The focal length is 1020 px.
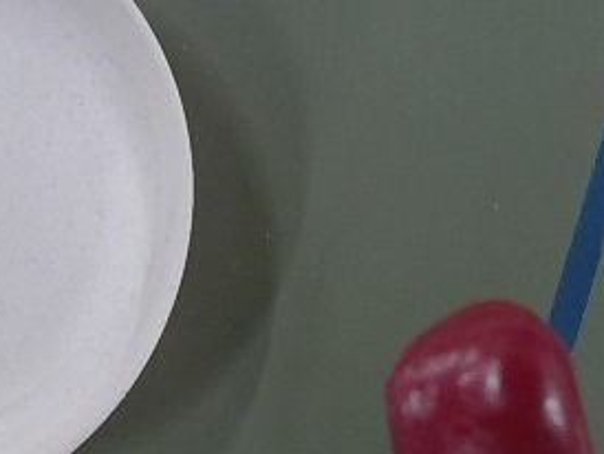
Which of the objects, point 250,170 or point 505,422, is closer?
point 505,422

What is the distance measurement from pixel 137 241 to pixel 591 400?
0.497 feet

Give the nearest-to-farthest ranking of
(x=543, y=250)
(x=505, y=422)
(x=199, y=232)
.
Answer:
(x=505, y=422) < (x=543, y=250) < (x=199, y=232)

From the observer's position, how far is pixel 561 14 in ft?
1.046

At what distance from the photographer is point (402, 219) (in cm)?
32.5

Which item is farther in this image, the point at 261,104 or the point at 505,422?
the point at 261,104

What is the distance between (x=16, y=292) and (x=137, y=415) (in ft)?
0.183

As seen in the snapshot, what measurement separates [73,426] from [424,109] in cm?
14.6

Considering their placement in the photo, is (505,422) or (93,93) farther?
(93,93)

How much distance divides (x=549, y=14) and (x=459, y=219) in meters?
0.072

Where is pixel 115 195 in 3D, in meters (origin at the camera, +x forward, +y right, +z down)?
(0.338, -0.059, -0.010)

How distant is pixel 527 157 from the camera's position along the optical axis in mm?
318

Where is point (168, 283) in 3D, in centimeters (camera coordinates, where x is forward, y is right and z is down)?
(31.3, -4.0, 1.7)

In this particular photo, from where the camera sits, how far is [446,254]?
321 millimetres

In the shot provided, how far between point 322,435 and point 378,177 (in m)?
0.084

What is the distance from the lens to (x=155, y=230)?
329mm

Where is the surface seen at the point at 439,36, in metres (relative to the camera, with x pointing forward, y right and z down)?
(0.326, 0.044, -0.061)

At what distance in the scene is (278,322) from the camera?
331 millimetres

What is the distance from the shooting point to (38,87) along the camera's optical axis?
1.129ft

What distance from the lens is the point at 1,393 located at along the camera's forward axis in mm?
339

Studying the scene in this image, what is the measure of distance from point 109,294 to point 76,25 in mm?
87

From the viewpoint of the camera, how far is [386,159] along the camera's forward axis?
32.7 cm

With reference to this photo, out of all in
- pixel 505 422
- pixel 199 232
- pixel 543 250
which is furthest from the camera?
pixel 199 232
